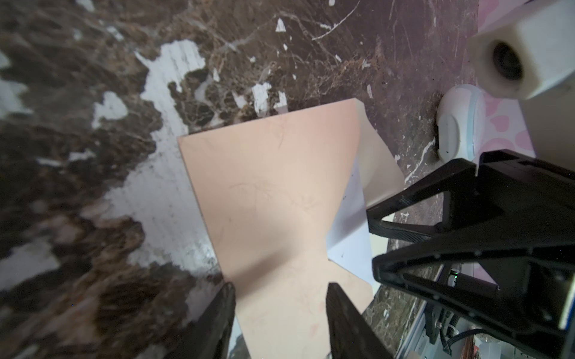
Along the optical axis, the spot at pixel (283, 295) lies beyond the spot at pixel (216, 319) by 0.046 m.
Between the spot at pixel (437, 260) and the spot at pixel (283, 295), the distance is 0.083 m.
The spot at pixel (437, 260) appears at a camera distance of 0.102 m.
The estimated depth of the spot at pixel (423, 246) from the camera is 0.103 m.
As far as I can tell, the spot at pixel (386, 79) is 0.182 m from the camera.
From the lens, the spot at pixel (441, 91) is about 0.289 m away.
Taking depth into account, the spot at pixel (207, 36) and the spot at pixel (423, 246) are 0.137 m apart.
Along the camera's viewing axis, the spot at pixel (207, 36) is 0.083 m out.
